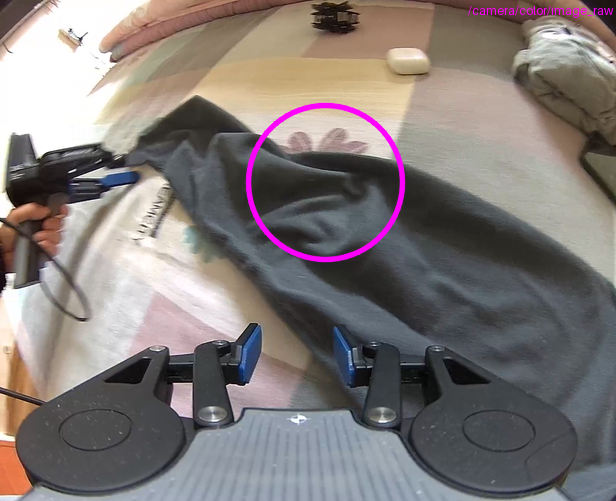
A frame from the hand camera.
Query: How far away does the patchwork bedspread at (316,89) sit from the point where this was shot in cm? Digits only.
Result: 29.5
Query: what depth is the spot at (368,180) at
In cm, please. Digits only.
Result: 21.7
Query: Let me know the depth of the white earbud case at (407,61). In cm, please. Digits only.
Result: 24.9
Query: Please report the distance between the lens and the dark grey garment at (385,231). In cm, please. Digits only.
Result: 19.9
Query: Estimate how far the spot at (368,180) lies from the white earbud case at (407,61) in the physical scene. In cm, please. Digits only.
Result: 18.3
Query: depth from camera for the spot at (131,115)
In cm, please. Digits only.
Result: 44.3
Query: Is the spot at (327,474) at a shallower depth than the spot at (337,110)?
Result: yes
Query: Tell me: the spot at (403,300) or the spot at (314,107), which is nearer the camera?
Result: spot at (403,300)
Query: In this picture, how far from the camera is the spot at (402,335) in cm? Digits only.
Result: 17.3
